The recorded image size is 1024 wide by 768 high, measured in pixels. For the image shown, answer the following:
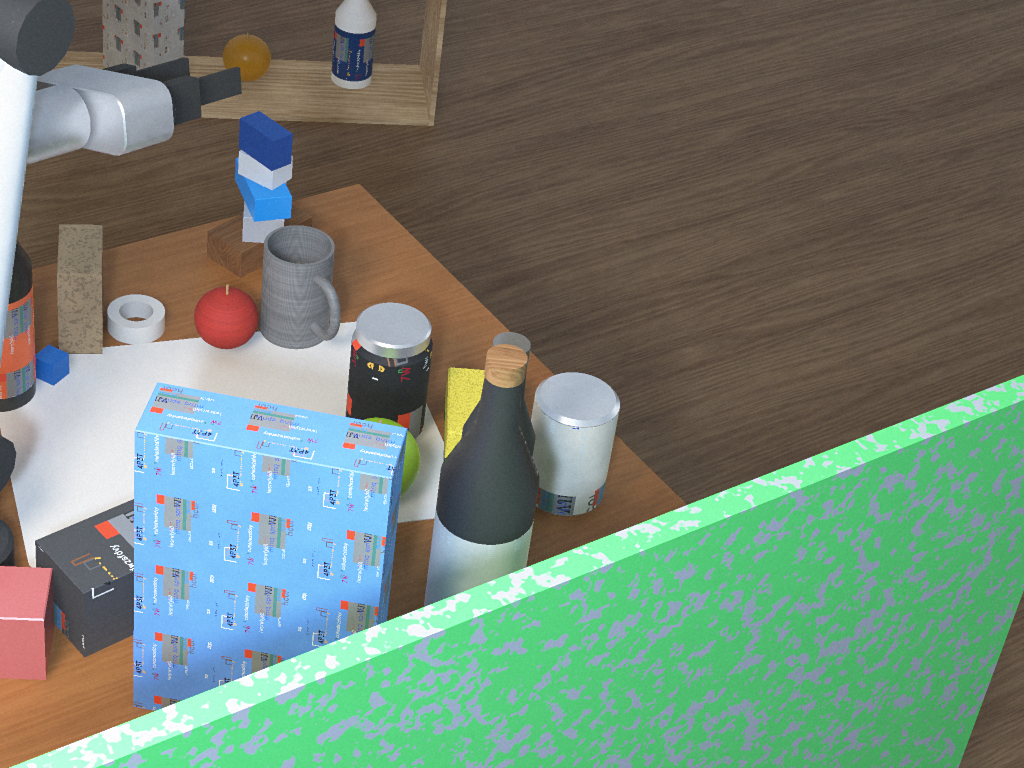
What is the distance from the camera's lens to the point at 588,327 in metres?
3.08

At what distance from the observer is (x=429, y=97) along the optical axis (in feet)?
11.40

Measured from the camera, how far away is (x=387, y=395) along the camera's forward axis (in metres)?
1.83

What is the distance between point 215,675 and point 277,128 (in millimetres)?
642

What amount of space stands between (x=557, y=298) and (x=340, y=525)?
1702 millimetres

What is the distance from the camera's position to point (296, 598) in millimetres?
1506

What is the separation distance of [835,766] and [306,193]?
1.92 metres

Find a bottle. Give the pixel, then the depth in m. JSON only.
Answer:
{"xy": [486, 489], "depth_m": 1.545}

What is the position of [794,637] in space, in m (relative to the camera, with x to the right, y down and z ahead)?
(0.188, 0.169, 1.384)

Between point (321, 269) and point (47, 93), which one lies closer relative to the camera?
point (47, 93)

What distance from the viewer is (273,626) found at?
152.7cm

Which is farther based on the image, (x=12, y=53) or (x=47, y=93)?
(x=47, y=93)

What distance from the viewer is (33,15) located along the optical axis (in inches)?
56.14

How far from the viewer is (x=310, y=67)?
140.54 inches

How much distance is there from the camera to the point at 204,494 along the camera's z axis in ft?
4.78

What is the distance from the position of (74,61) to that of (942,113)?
1522 mm

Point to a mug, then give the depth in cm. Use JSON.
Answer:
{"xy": [298, 288], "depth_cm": 193.2}

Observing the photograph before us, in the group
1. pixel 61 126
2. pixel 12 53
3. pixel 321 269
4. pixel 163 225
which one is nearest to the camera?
pixel 12 53

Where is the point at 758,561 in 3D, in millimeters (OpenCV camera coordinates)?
(154, 111, 1300)
